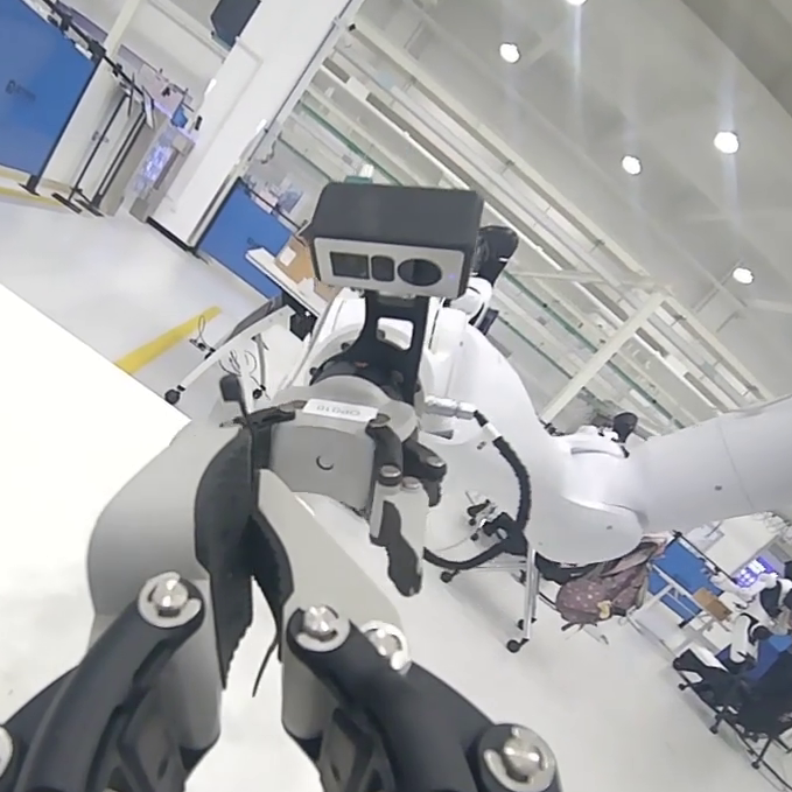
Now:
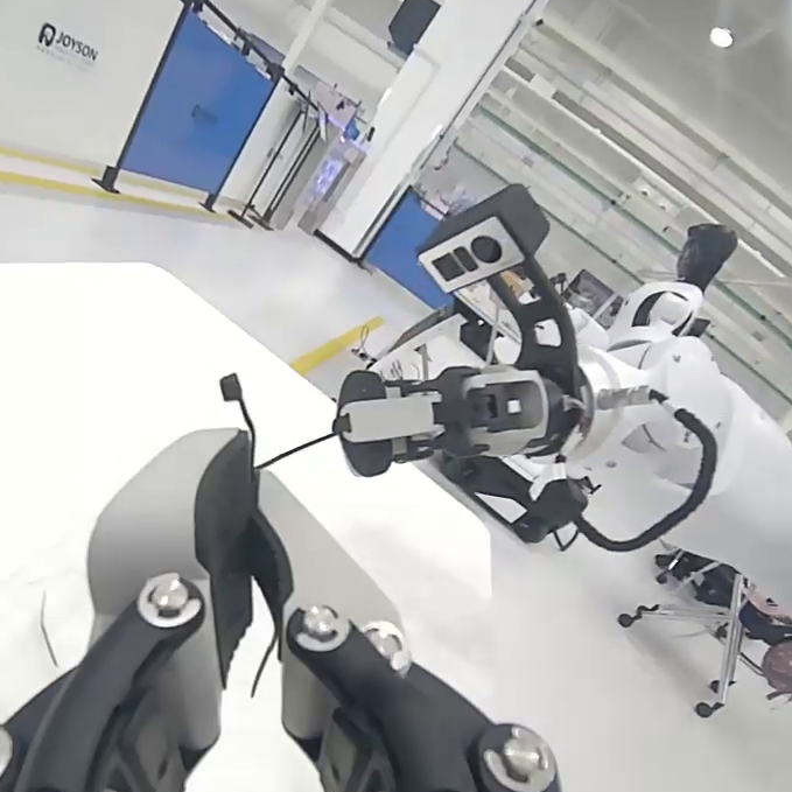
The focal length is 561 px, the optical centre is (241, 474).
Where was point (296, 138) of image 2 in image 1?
[122, 122]
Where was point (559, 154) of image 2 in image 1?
[374, 154]
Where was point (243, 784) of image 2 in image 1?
hidden
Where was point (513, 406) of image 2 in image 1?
moved
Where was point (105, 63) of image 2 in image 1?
out of view
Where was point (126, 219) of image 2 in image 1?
out of view
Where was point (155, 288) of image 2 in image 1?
out of view
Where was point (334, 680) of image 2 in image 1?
on the gripper
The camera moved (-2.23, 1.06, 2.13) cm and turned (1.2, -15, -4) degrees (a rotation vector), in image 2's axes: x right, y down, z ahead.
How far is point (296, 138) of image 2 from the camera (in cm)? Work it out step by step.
Match in image 1: (122, 122)
Lens distortion: too large to triangulate
Depth by eye ≈ 448.9 cm
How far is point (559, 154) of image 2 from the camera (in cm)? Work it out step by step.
Match in image 1: (374, 154)
Lens distortion: too large to triangulate
Depth by eye ≈ 445.6 cm
